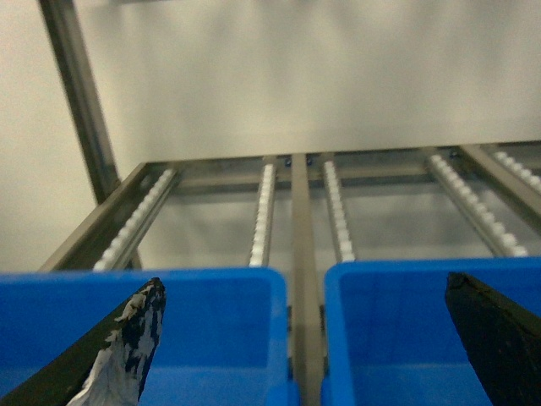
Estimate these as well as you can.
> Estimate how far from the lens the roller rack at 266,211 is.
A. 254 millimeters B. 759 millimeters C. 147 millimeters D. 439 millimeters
B
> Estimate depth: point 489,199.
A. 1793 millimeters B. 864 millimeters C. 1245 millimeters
B
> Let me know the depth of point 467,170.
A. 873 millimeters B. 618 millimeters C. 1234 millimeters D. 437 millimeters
A
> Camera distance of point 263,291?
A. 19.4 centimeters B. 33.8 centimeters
B
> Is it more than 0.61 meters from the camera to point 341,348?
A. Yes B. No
B
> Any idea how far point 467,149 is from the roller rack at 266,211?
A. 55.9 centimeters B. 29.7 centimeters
A
